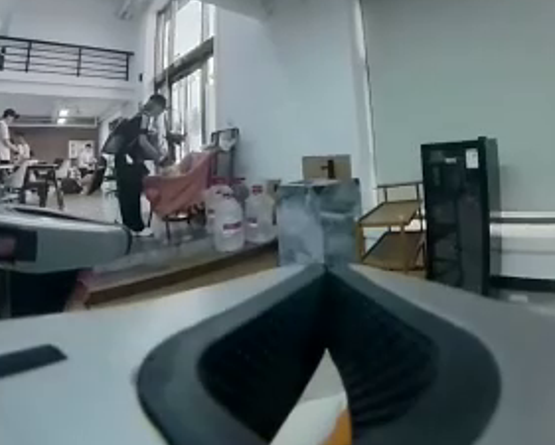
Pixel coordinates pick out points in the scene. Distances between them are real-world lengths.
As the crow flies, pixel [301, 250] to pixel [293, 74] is one hundred seventy-eight centimetres.
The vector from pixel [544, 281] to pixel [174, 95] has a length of six hundred eighty-two centimetres.
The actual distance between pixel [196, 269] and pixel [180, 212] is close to eighty-six centimetres.
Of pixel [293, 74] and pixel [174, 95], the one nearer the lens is pixel [293, 74].
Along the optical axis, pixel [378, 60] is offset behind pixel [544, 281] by sixty-nine centimetres.
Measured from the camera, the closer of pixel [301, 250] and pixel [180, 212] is pixel [301, 250].
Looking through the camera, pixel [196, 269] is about two hundred fifty-six centimetres away.
